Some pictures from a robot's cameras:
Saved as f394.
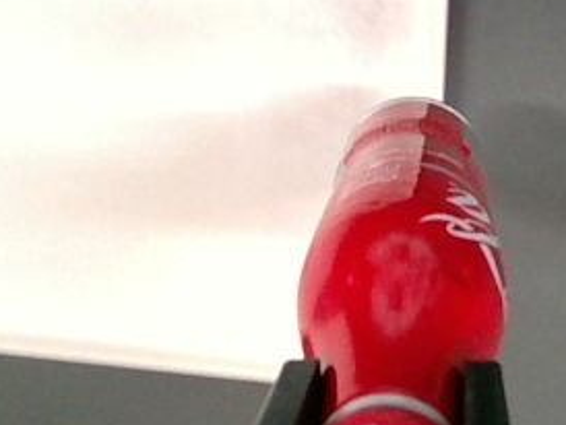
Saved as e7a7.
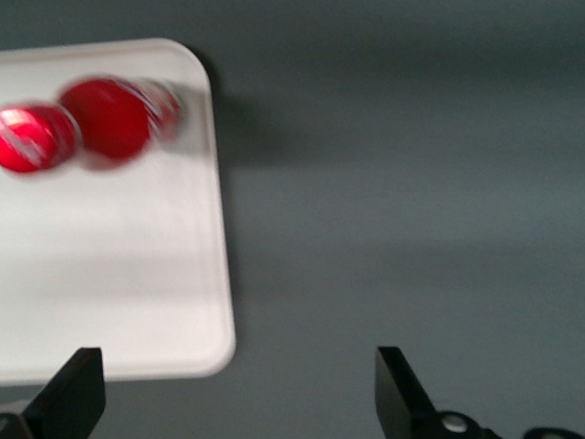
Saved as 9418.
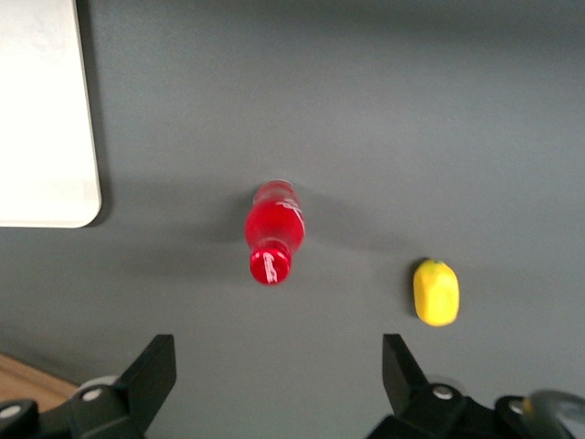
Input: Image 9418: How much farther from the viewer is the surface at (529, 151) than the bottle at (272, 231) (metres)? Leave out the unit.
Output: 0.145
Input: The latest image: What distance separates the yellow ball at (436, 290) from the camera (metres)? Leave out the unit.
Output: 0.394
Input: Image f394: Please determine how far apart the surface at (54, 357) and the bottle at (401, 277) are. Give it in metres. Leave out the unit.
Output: 0.334
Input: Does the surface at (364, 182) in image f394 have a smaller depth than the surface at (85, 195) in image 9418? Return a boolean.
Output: true
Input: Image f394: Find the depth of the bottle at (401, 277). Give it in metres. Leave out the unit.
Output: 0.163
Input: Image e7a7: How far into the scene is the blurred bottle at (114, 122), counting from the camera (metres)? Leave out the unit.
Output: 0.202
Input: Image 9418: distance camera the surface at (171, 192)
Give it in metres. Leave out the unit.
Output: 0.397
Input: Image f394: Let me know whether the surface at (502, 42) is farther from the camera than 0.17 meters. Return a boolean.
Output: true
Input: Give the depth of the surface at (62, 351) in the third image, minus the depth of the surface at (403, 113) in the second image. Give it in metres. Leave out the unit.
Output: 0.110
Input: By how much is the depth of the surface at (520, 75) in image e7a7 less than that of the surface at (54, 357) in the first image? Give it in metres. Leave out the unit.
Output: 0.120
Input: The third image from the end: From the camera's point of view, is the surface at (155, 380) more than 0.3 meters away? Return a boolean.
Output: true
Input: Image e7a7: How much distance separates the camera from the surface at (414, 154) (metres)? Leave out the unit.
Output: 0.350
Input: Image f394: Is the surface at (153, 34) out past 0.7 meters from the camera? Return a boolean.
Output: false
